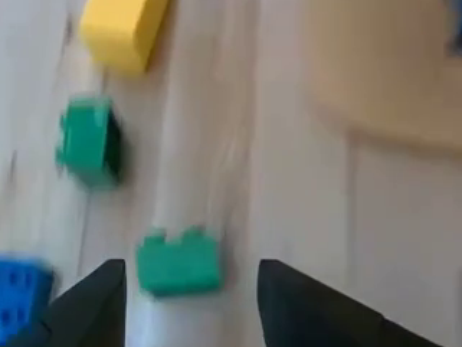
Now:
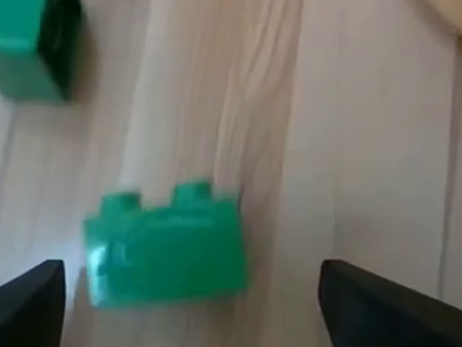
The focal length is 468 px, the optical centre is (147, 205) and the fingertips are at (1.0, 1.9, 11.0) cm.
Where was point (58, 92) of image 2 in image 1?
[113, 181]
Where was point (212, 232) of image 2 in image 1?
[203, 256]
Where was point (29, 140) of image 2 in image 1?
[98, 210]
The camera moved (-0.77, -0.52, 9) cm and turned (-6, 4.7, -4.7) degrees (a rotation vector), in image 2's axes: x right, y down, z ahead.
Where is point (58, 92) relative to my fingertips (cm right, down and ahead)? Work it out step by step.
Match in image 1: (113, 181)
Lens distortion: small
With the camera's turn undone = (113, 181) rotated by (6, -4.7, 4.7) degrees = (78, 127)
Disparity in y = 127 - 92 = 35 px
Pixels from centre = 127 - 205 = -78 px
Depth = (focal length * move down - pixels from centre * move ahead) / disparity = (468 * (-0.52) - (-78) * 9) / 35 = (-243.36 - (-702)) / 35 = 458.64 / 35 = 13.1 cm
Right of the camera = (x - centre x) * depth / focal length = (58 - 147) * 13.1 / 468 = -2.5 cm
Down from the camera = (y - centre y) * depth / focal length = (92 - 205) * 13.1 / 468 = -3.2 cm
From the fingertips = (right, down, depth) - fingertips = (-2.5, -3.2, 13.1) - (1.0, 1.9, 11.0) = (-3.5, -5.1, 2.1) cm
Between the fingers? no
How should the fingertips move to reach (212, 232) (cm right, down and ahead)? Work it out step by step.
Match in image 1: (203, 256)
Lens distortion: small
With the camera's turn undone = (203, 256) rotated by (6, -4.7, 4.7) degrees = (162, 209)
Disparity in x = 162 - 212 = -50 px
Pixels from centre = 162 - 147 = 15 px
Depth = (focal length * move right - pixels from centre * move ahead) / disparity = (468 * (-0.77) - 15 * 9) / (-50) = (-360.36 - 135) / (-50) = -495.36 / (-50) = 9.9 cm
Right of the camera = (x - centre x) * depth / focal length = (212 - 147) * 9.9 / 468 = 1.4 cm
Down from the camera = (y - centre y) * depth / focal length = (232 - 205) * 9.9 / 468 = 0.6 cm
From the fingertips = (right, down, depth) - fingertips = (1.4, 0.6, 9.9) - (1.0, 1.9, 11.0) = (0.4, -1.3, -1.1) cm
Between the fingers? maybe
